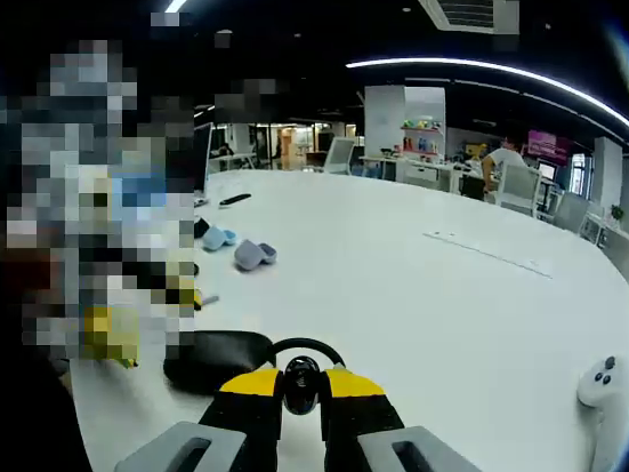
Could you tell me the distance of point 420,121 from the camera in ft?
10.90

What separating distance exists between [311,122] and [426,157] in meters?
2.84

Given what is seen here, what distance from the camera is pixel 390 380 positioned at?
0.527ft

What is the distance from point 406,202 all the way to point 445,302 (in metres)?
0.49

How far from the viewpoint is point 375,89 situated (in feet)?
14.38

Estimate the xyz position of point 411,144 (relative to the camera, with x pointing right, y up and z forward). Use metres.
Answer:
(1.570, 1.503, 3.498)

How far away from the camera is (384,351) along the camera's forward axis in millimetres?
190

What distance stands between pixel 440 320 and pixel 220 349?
0.712 feet

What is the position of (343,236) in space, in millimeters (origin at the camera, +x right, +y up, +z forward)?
(52, 0, 441)

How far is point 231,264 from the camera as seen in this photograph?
13.46 inches

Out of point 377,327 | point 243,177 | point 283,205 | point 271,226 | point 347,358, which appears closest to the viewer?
point 347,358

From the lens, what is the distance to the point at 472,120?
4035mm

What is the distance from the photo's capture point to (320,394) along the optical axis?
0.316ft

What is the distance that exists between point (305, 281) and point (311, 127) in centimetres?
546.1

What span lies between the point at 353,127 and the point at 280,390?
5.74 m

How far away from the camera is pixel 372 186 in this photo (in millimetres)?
934

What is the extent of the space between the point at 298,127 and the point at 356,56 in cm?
222.7

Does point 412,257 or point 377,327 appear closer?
point 377,327

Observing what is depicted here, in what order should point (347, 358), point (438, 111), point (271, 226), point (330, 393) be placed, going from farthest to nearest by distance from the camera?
point (438, 111) > point (271, 226) > point (347, 358) > point (330, 393)

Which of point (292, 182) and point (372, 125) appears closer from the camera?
point (292, 182)

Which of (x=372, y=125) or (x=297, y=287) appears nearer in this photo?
(x=297, y=287)

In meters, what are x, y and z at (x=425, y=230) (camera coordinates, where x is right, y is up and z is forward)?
(0.236, 0.015, 0.477)

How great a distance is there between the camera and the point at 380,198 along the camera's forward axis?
29.23 inches
